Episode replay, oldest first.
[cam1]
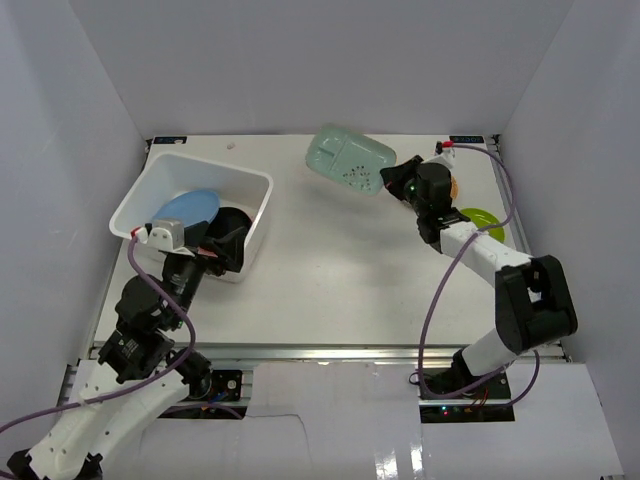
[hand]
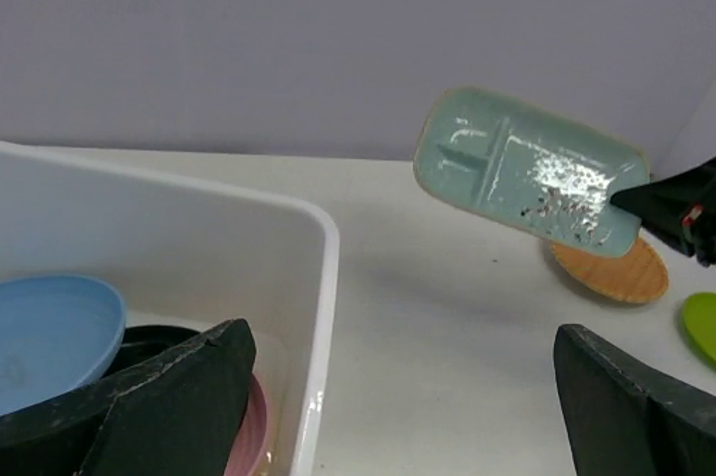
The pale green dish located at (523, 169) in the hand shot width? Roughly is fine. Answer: About 110 mm.
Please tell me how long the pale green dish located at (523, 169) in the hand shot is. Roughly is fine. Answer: About 181 mm.
